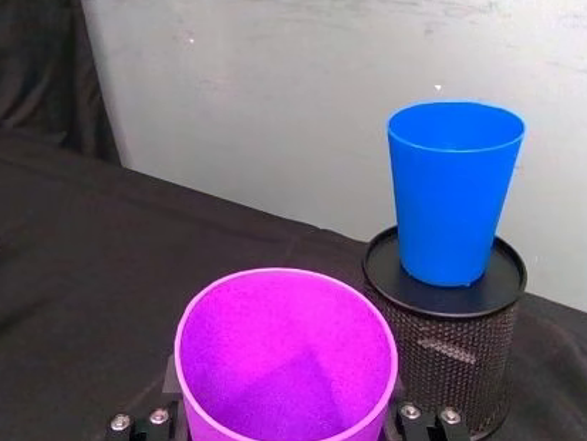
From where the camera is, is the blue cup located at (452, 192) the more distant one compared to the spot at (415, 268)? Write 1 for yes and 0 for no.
0

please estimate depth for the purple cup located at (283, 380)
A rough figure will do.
~17 cm

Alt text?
A bright purple cup in a gripper near a blue cup standing on a black mesh container.

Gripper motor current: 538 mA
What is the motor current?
538 mA

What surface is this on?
A black cloth

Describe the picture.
A gripper's view shows a purple cup in the foreground and a blue cup on top of a dark mesh cylinder, with a pale grey wall behind.

